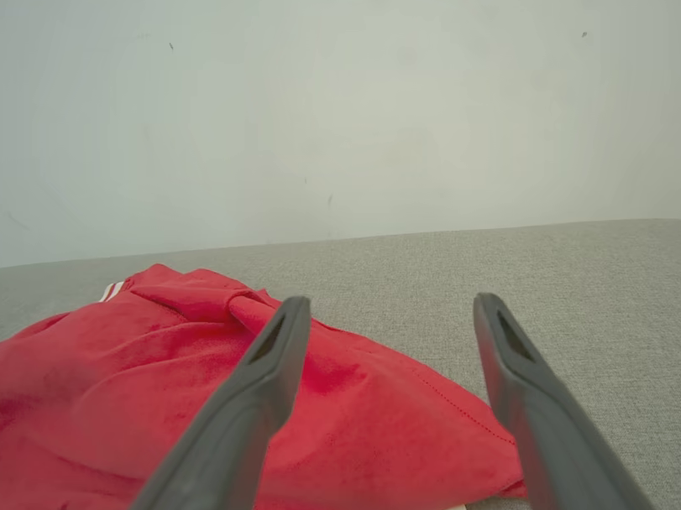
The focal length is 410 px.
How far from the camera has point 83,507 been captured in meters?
0.216

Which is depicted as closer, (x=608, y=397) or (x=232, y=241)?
(x=608, y=397)

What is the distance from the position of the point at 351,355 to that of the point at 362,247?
0.847 feet

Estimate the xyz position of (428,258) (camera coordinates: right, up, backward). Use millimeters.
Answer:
(89, -3, -407)

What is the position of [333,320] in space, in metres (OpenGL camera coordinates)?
(-0.005, -0.053, -0.329)

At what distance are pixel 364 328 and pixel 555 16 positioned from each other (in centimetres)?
51.4

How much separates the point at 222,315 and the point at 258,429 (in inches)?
7.63

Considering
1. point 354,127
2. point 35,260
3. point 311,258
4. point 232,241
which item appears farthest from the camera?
point 35,260

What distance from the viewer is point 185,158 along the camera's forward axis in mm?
722

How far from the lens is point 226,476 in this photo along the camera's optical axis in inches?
2.59

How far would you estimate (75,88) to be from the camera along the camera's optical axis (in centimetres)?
71.7

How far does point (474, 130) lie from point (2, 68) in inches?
29.16

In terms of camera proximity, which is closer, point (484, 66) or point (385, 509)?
point (385, 509)

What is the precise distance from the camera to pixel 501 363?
8.2 cm

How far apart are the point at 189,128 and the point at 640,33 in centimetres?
66.7

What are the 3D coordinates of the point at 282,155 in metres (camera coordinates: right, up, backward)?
(-0.087, 0.155, -0.687)

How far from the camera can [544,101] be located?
0.573 meters

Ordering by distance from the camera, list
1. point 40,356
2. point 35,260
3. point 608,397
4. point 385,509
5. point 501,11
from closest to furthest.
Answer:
point 385,509, point 608,397, point 40,356, point 501,11, point 35,260

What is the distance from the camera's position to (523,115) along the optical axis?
58.6 centimetres

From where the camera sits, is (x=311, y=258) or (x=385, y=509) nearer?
(x=385, y=509)

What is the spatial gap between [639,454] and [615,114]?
546mm

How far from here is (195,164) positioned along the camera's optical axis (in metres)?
0.723

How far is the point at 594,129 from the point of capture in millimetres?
569
